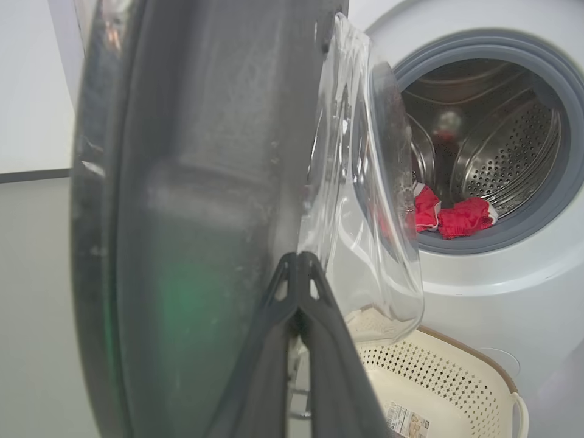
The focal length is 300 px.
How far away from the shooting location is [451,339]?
556 mm

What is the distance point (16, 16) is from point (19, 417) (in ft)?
4.371

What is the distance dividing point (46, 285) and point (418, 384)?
0.957 meters

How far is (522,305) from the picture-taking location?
489mm

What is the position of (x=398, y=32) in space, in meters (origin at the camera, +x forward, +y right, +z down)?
(0.395, 0.147, -0.257)

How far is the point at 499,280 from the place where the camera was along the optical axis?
501mm

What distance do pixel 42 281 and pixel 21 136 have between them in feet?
2.675

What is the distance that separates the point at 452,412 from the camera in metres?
0.558

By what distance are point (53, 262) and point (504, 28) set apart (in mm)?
1164

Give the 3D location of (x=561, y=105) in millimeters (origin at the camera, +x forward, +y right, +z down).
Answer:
(369, 358, -151)

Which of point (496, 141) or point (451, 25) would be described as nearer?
point (451, 25)

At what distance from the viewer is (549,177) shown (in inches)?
17.09

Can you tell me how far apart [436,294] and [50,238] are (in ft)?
3.782

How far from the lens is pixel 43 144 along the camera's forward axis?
1.262 m

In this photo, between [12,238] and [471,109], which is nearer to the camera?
[471,109]

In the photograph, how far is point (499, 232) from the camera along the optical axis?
1.553 feet

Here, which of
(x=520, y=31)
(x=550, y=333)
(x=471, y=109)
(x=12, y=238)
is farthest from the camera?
(x=12, y=238)

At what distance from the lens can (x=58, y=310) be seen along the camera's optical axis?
28.51 inches

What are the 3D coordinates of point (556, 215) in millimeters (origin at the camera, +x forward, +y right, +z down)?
(424, 398, -6)

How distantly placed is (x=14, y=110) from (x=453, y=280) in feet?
5.448

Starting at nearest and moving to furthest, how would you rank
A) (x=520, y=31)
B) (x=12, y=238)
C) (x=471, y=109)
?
(x=520, y=31) < (x=471, y=109) < (x=12, y=238)

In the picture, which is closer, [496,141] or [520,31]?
[520,31]

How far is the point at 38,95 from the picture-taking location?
116.9 centimetres
